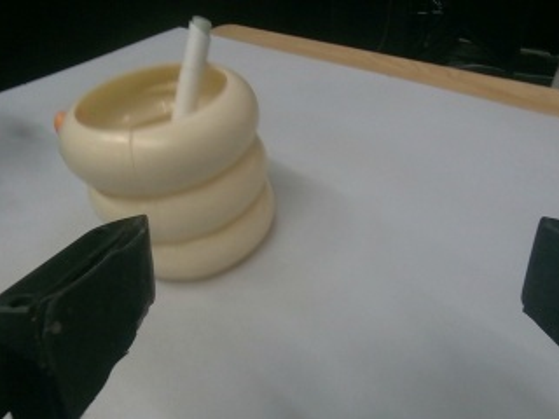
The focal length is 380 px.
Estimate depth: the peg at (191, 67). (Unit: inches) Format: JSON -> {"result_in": 8.6}
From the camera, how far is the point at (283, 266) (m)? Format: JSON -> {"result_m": 0.229}
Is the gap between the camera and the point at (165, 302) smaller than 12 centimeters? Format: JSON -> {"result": false}
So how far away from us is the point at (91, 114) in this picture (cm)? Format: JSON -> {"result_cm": 20.2}
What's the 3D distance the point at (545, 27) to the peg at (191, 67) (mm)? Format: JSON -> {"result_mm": 1701}
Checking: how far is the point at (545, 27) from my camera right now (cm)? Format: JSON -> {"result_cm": 139.0}
